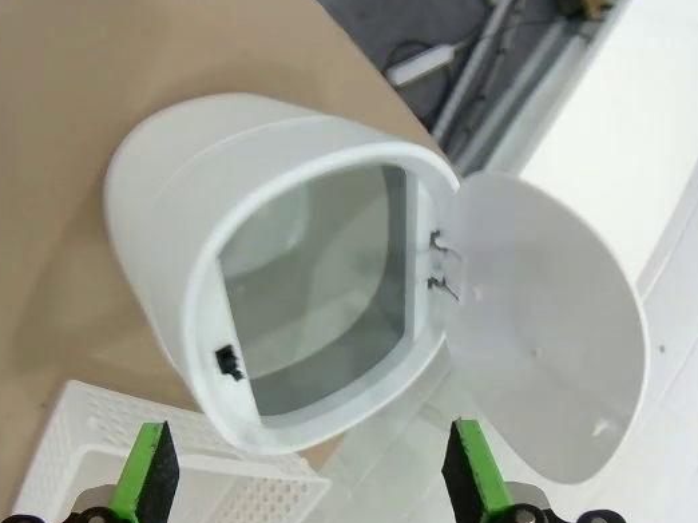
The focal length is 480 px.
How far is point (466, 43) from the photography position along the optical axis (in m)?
1.550

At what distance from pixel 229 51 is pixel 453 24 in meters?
1.472

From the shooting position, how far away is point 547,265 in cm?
15.1

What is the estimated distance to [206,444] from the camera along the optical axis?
29.0cm

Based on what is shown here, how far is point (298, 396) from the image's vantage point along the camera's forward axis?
0.230 m

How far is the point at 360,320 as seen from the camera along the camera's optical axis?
0.271 meters

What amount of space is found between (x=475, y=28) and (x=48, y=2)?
1646 millimetres

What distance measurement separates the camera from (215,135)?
0.182 meters

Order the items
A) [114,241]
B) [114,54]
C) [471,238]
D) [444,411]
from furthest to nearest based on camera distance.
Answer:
[444,411]
[114,241]
[114,54]
[471,238]

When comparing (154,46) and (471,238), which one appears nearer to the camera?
(471,238)

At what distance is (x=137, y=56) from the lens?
0.219 metres

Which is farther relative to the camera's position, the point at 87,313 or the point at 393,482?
the point at 393,482

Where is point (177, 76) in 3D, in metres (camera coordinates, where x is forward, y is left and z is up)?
(0.237, 0.090, 0.100)

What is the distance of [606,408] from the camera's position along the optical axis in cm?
13.3

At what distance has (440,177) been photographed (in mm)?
187

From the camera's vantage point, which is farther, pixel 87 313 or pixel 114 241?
pixel 87 313

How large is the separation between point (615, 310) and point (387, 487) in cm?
151.0

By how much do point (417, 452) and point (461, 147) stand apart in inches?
43.25

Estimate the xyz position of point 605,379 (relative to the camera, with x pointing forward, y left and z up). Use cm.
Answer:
(13.5, -8.1, -3.6)

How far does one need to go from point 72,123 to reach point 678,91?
0.883 metres

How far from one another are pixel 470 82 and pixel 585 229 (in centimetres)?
167.7

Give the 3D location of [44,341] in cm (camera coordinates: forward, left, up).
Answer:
(24.7, 18.1, -4.5)

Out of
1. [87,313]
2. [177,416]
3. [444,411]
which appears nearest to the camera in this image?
[87,313]
